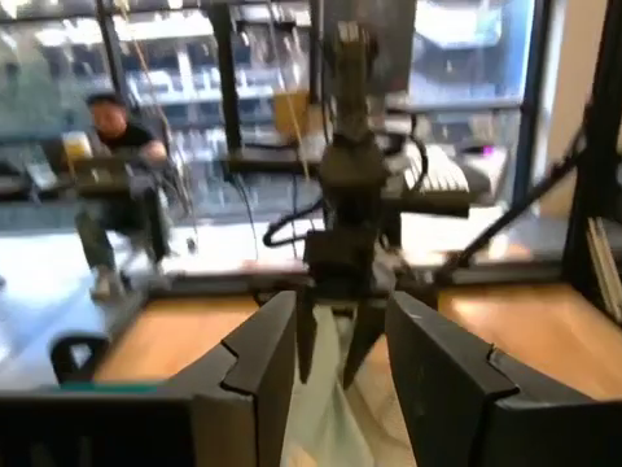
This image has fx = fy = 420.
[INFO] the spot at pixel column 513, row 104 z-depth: 3179 mm.
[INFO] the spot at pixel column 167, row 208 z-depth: 2345 mm.
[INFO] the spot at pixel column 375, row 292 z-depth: 406 mm.
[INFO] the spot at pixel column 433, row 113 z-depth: 3222 mm.
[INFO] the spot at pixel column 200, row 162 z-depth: 3268 mm.
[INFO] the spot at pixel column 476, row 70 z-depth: 3118 mm.
